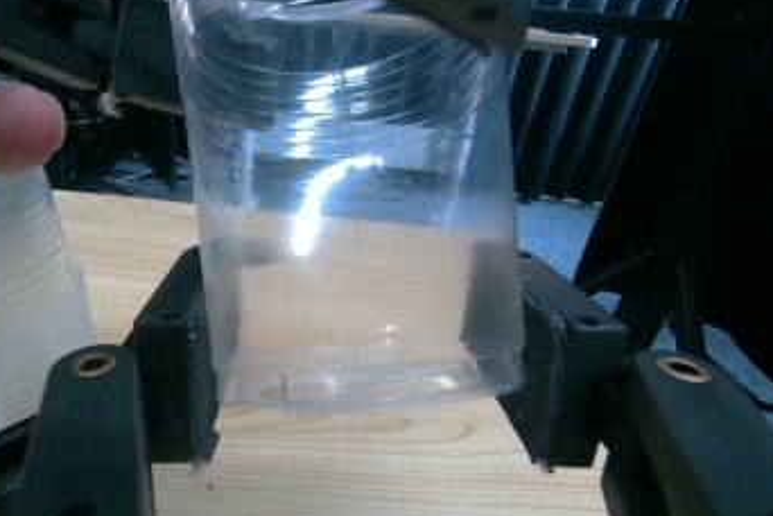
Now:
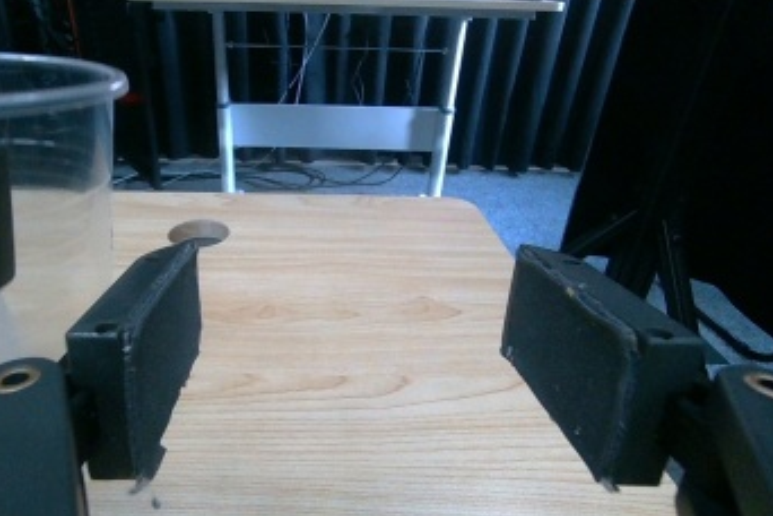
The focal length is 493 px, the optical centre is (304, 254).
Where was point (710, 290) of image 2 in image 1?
[719, 334]
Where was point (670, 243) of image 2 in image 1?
[684, 285]
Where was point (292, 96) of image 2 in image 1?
hidden
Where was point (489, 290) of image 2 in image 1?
hidden
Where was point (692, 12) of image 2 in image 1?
[725, 60]
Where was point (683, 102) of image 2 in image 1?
[709, 148]
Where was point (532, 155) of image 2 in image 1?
[545, 184]
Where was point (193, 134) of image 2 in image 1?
hidden
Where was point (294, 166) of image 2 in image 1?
hidden
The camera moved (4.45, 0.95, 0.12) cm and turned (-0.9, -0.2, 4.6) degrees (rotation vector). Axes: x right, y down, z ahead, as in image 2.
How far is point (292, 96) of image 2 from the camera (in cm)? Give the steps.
In image 1: hidden, so can't triangulate
Depth by eye ≈ 203.7 cm
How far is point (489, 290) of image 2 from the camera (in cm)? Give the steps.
In image 1: hidden, so can't triangulate
Depth by eye ≈ 34.1 cm
